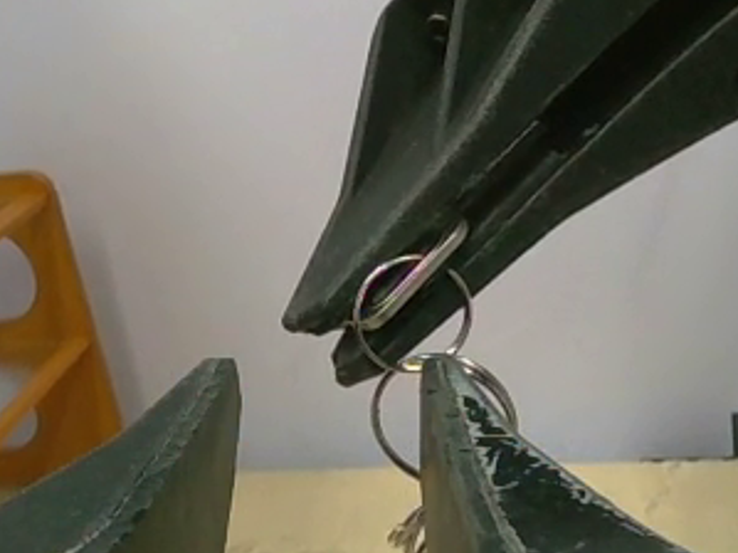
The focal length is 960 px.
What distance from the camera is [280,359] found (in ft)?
2.923

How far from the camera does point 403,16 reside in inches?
7.36

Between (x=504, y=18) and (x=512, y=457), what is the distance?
94 mm

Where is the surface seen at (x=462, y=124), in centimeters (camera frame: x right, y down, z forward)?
(1.5, -2.4, 15.0)

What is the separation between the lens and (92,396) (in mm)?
865

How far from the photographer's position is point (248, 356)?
89.7cm

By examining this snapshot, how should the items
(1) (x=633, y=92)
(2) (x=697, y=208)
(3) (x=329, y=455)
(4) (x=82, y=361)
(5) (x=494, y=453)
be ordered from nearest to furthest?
(5) (x=494, y=453) → (1) (x=633, y=92) → (2) (x=697, y=208) → (4) (x=82, y=361) → (3) (x=329, y=455)

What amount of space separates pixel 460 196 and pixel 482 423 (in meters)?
0.042

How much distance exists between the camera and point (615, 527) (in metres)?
0.089

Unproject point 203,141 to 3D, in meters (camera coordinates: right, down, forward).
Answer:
(-0.140, -0.115, 0.812)

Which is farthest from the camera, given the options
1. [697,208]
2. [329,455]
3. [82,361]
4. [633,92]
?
[329,455]

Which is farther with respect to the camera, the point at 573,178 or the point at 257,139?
the point at 257,139

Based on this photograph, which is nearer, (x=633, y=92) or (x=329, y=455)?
(x=633, y=92)

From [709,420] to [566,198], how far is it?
0.749 m

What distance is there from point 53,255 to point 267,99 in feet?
0.730

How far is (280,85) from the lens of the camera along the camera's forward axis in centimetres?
77.8

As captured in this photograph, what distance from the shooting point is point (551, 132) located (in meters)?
0.150

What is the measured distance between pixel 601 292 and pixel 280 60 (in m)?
0.327

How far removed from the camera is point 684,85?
145mm

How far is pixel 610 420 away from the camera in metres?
0.854

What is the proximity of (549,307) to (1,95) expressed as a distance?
0.508 m

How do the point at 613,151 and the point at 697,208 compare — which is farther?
the point at 697,208

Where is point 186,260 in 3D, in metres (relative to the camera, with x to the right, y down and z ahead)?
(-0.164, -0.015, 0.865)
